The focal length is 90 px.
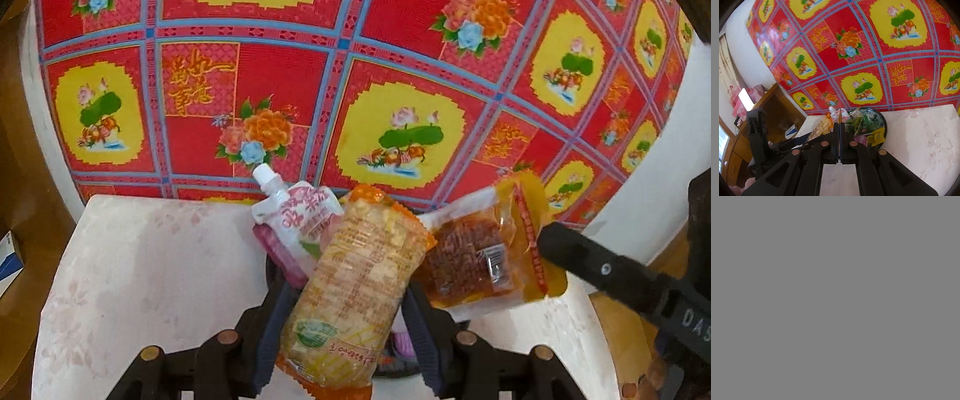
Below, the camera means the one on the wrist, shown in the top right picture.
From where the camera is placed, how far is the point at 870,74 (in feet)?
0.691

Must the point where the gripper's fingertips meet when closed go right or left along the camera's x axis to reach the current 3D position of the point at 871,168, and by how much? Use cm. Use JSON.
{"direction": "right", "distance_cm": 2.0}

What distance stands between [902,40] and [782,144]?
13.40 inches

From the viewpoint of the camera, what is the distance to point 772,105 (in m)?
0.540

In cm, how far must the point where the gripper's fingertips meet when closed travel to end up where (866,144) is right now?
9.9

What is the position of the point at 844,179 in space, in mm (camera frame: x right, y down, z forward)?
(11, 187, 162)

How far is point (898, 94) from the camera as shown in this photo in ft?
0.708

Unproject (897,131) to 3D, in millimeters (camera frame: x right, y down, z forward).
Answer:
(145, 76, 193)

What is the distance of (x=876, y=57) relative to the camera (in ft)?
0.574

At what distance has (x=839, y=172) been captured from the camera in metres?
0.183

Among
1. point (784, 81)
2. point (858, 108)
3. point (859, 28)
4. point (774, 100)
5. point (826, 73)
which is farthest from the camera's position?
point (774, 100)

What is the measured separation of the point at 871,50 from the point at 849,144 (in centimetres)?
18.2

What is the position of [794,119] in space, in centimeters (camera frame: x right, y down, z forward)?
(-30.5, 12.3, 56.4)

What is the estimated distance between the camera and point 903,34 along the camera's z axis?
0.111 m

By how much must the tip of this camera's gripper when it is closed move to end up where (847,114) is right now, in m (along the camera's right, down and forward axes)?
(0.022, 0.004, 0.152)

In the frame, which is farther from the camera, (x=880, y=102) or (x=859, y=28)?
(x=880, y=102)

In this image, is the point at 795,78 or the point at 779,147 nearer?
the point at 779,147

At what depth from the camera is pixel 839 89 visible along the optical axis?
0.946 ft

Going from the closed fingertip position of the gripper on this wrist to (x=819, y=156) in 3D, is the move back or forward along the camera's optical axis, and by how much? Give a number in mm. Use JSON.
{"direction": "back", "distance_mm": 68}

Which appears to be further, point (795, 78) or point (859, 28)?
point (795, 78)

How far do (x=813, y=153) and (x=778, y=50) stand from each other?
0.340 metres

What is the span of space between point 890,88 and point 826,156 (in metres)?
0.220

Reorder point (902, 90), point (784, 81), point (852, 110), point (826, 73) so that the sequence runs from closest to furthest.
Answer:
point (902, 90)
point (826, 73)
point (852, 110)
point (784, 81)

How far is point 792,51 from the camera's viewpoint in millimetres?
228

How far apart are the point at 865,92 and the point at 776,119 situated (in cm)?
78.5

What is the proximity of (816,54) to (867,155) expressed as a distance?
0.799 feet

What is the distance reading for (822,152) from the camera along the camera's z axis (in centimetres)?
7.0
